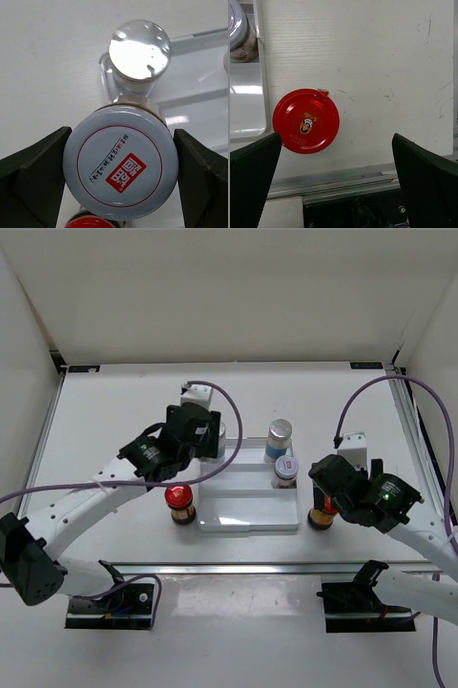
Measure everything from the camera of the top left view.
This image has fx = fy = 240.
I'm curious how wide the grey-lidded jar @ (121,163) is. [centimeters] 6.0 centimeters
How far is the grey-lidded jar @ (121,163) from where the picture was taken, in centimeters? 12.1 centimeters
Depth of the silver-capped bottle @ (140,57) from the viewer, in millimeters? 216 millimeters
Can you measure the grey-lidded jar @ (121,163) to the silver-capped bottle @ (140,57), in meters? 0.120 meters
